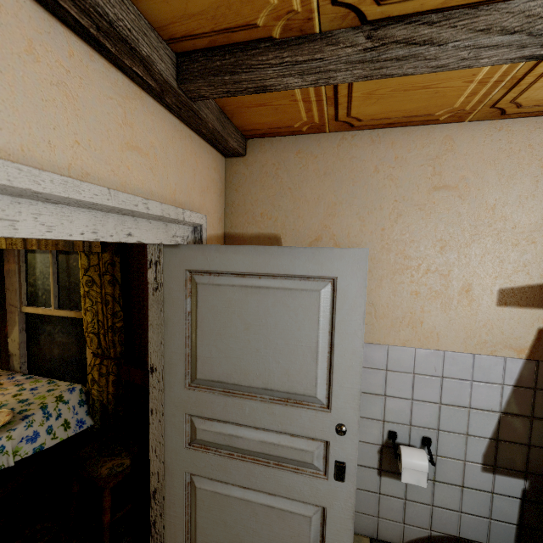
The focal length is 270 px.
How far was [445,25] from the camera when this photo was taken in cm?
93

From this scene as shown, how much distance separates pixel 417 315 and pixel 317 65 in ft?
5.13

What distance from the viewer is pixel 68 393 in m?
2.28

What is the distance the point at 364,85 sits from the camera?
134 centimetres

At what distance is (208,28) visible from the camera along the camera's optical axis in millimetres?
1019

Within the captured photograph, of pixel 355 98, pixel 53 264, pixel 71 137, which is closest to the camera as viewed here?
pixel 71 137

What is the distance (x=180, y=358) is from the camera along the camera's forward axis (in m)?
1.57

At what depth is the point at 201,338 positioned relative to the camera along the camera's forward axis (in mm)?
1531

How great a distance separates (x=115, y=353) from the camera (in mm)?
2301

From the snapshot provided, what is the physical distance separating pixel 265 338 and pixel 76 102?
1.23 meters

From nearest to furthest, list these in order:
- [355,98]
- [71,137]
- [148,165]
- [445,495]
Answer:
[71,137], [148,165], [355,98], [445,495]

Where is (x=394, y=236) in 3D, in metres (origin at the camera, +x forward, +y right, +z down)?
(1.83, 0.83, -0.24)

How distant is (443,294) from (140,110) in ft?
6.58

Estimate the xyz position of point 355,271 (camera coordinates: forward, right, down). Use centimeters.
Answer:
(130, 40, 0)

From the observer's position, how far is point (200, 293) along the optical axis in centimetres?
151

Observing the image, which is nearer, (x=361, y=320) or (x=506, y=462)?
(x=361, y=320)

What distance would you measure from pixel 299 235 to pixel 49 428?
2.36m

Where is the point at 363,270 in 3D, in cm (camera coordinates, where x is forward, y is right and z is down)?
(129, 44, -1)

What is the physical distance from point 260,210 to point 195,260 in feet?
2.45

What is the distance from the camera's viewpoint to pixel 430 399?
185 cm

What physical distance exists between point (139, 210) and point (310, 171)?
4.05 feet

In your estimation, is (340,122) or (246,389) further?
(340,122)

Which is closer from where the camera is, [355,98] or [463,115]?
[355,98]
